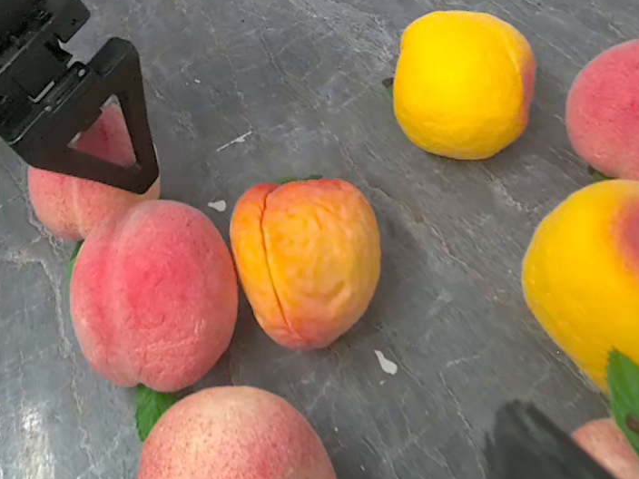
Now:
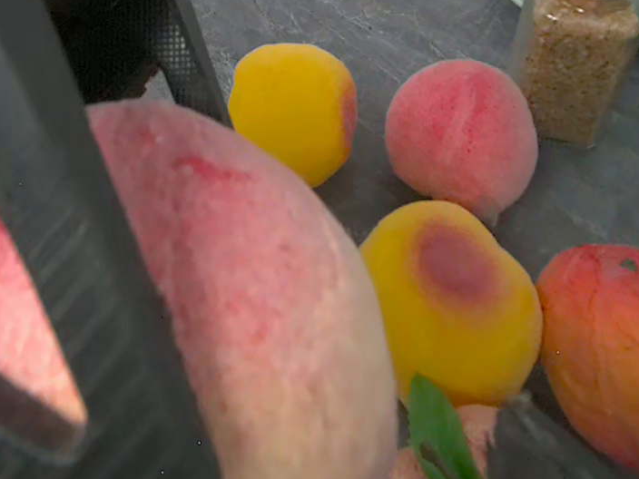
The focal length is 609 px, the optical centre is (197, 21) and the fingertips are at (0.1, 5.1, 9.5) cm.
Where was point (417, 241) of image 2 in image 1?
[619, 216]
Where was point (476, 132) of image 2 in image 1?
out of view
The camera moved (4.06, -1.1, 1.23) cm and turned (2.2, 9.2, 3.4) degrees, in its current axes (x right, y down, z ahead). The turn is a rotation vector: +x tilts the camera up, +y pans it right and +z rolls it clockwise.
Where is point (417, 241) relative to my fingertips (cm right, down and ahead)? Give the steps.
Match in image 1: (619, 216)
Lens distortion: small
Without the rotation = (619, 216) rotated by (-2.2, -9.2, -3.4) degrees = (502, 202)
Disparity in x = 502 - 417 = 85 px
Pixels from centre = 502 - 197 = 305 px
Depth = (focal length * move right - pixels from centre * move ahead) / disparity = (609 * 4.06 - 305 * 1.23) / 85 = (2472.54 - 375.15) / 85 = 2097.39 / 85 = 24.7 cm
Right of the camera ~ 8.9 cm
Down from the camera ~ 8.3 cm
Offset = (right, down, depth) - fingertips = (8.9, 8.3, 24.7) - (0.1, 5.1, 9.5) = (8.8, 3.2, 15.2) cm
Would closing now pinch that exact spot? no
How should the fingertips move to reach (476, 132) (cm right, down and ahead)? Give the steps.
Match in image 1: out of view, so can't triangulate
Depth ~ 28.9 cm
Right of the camera ~ 13.3 cm
Down from the camera ~ 4.9 cm
Offset = (right, down, depth) - fingertips = (13.3, 4.9, 28.9) - (0.1, 5.1, 9.5) = (13.2, -0.2, 19.4) cm
Would closing now pinch that exact spot? no
